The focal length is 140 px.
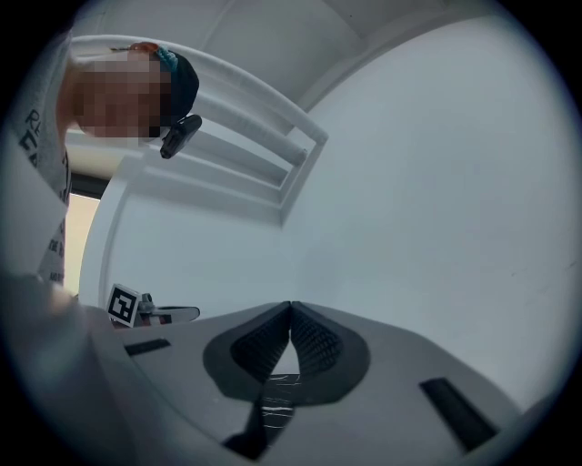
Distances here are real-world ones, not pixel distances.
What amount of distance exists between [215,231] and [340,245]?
2.101ft

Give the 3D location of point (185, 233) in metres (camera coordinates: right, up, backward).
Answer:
(-0.529, -0.006, -0.576)

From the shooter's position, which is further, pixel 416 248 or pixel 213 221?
pixel 213 221

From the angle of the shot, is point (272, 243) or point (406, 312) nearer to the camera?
point (406, 312)

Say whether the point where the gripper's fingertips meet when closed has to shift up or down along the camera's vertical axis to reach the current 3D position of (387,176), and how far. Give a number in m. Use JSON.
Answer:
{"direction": "up", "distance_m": 0.279}

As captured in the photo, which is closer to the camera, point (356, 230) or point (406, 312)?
point (406, 312)

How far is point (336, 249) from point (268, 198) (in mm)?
641

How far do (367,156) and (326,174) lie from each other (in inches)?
9.56

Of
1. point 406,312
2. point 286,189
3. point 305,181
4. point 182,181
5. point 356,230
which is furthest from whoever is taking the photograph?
point 286,189

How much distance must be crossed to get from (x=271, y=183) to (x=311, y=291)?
0.85m

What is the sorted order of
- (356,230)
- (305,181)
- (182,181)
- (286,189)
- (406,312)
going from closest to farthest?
(406,312) < (356,230) < (182,181) < (305,181) < (286,189)

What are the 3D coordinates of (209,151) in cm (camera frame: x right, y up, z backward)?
(-55.0, 53.7, -75.5)

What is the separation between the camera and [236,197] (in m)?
0.83

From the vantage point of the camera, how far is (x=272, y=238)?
91.6 cm

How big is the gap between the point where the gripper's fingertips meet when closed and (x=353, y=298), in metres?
0.51

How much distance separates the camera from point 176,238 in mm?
545

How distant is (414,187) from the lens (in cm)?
38.2

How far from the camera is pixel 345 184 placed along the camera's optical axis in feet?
2.05

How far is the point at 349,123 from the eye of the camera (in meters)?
0.64

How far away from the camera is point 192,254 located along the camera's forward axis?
22.62 inches

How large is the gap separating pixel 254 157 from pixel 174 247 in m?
0.75

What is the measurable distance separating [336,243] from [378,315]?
1.134 feet

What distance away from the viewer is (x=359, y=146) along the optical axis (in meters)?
0.58

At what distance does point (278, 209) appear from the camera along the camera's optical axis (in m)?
1.03

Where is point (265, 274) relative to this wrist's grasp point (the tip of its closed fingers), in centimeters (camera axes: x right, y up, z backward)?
(-15.7, -20.0, -68.9)

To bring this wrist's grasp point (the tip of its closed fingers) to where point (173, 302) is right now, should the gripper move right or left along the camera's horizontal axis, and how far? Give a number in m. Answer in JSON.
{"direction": "left", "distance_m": 0.520}

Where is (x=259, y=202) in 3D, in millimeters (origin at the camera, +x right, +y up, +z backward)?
(-230, 209, -938)
